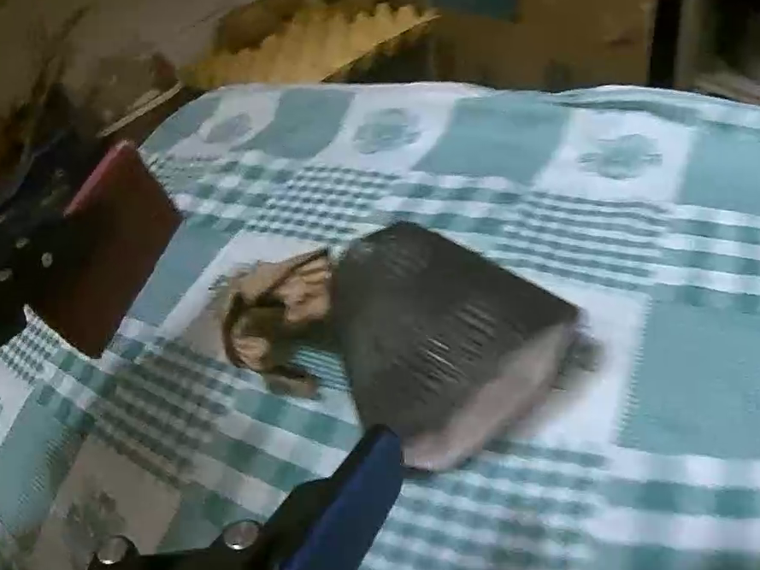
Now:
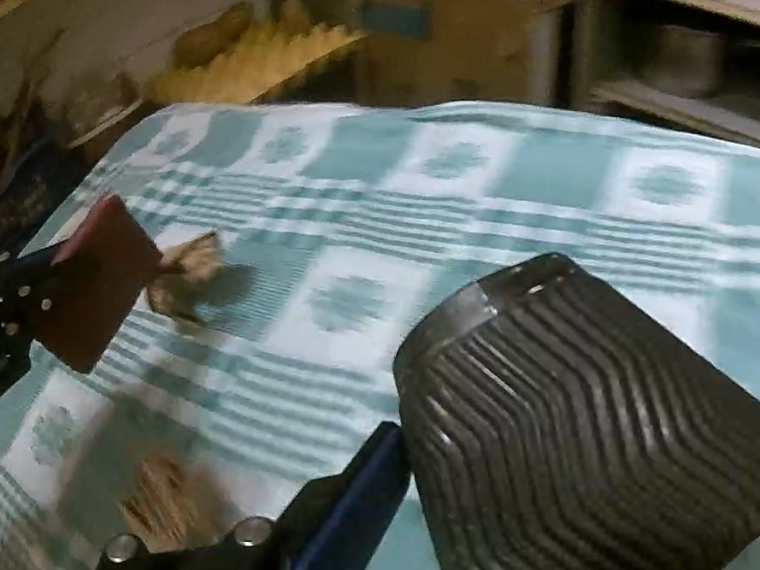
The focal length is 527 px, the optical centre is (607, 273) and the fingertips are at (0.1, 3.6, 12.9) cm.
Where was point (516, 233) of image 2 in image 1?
[730, 251]
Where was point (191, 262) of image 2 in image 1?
[293, 293]
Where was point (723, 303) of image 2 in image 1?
out of view
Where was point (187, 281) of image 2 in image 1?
[289, 320]
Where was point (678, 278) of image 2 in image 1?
out of view
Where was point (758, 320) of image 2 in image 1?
out of view
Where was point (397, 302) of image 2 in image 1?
[605, 343]
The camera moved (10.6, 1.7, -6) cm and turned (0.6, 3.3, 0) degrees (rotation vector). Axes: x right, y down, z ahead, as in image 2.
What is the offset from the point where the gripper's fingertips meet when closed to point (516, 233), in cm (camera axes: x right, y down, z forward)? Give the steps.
Match in image 1: (730, 251)
Lens distortion: small
Corrected for the turn = (730, 251) rotated by (-0.6, -3.3, 0) degrees = (698, 257)
Parallax in x = 698 - 516 = 182 px
Pixels from centre = 698 - 607 = 91 px
Depth = (focal length * move right - pixels from centre * move ahead) / parallax = (527 * 10.6 - 91 * (-6)) / 182 = (5586.2 - (-546)) / 182 = 6132.2 / 182 = 33.7 cm
Right of the camera = (x - centre x) * depth / focal length = (516 - 607) * 33.7 / 527 = -5.8 cm
Down from the camera = (y - centre y) * depth / focal length = (233 - 273) * 33.7 / 527 = -2.6 cm
From the fingertips = (right, down, depth) - fingertips = (-5.8, -2.6, 33.7) - (0.1, 3.6, 12.9) = (-5.9, -6.2, 20.8) cm
Would the fingertips close on that exact spot? no
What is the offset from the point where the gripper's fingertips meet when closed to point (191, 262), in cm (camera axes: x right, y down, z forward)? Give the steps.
Match in image 1: (293, 293)
Lens distortion: too large to triangulate
Estimated depth ~ 23.6 cm
Right of the camera ~ -24.3 cm
Down from the camera ~ -0.6 cm
From the fingertips = (right, down, depth) - fingertips = (-24.3, -0.6, 23.6) - (0.1, 3.6, 12.9) = (-24.4, -4.2, 10.7) cm
Would the fingertips close on that exact spot? no
